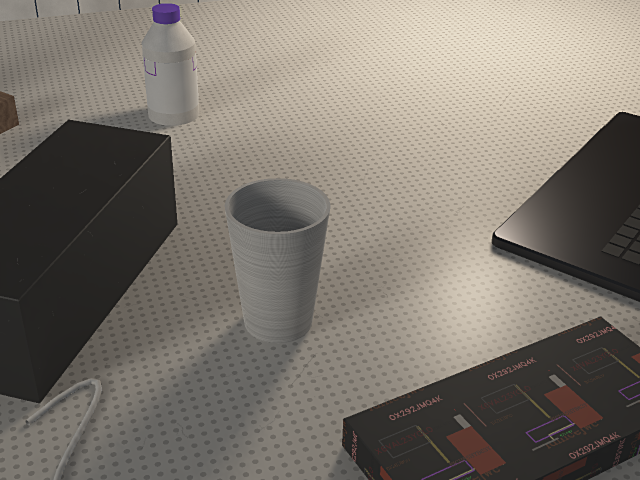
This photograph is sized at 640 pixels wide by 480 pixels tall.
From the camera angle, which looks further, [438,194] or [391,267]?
[438,194]

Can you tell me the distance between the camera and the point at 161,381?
691 millimetres

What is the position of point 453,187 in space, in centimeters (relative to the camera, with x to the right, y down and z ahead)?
(13.9, -5.5, 94.2)

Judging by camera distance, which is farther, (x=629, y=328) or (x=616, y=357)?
(x=629, y=328)

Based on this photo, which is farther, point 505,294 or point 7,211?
point 505,294

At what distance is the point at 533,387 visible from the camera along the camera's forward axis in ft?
2.15

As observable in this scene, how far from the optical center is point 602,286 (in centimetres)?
79.9

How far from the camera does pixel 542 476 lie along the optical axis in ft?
1.92

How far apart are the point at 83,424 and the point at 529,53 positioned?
84.8 centimetres

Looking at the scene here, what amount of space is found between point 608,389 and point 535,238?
21.9cm

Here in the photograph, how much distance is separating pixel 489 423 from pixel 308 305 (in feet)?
0.57

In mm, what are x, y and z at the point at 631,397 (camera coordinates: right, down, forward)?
(223, 113, 647)

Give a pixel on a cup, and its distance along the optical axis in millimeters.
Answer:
(277, 257), 672 millimeters

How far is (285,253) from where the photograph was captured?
0.67 meters

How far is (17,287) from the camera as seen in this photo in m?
0.63

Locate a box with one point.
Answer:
(75, 243)

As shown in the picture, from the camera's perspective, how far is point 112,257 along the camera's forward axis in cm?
74.4

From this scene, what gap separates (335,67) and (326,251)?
42.5 cm

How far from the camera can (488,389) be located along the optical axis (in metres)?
0.65
